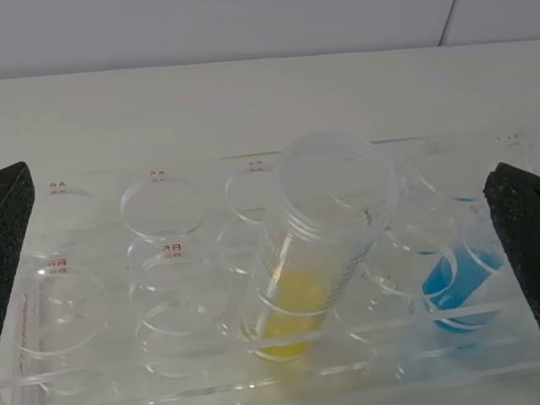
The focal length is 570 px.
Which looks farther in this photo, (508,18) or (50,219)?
(508,18)

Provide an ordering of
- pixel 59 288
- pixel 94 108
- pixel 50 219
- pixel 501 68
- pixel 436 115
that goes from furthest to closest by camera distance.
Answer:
pixel 501 68 → pixel 436 115 → pixel 94 108 → pixel 50 219 → pixel 59 288

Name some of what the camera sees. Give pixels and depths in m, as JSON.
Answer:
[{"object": "blue-liquid tube", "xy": [456, 282], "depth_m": 0.222}, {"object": "tube rack", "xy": [147, 379], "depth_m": 0.230}]

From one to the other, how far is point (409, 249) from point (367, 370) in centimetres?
6.6

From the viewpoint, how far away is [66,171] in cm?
31.3

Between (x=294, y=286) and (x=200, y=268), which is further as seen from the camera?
(x=200, y=268)

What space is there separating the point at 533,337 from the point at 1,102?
1.065ft

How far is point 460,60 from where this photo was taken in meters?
0.44

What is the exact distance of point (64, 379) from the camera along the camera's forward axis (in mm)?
226

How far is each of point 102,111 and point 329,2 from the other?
0.579ft

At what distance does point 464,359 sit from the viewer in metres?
0.26

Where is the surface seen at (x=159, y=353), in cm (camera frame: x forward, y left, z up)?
(24.0, 4.7, -6.4)

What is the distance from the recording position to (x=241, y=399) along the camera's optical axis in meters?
0.23

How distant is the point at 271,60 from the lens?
1.354 ft

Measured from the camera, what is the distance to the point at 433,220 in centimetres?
28.7

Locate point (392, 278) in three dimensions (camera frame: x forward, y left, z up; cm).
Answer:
(27.7, -5.6, -3.6)

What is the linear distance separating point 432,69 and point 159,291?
272 mm

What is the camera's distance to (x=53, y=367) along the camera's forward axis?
229mm
